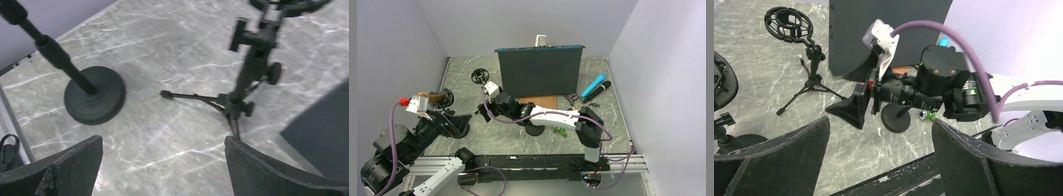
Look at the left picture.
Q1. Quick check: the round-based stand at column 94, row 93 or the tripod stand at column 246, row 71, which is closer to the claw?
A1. the tripod stand

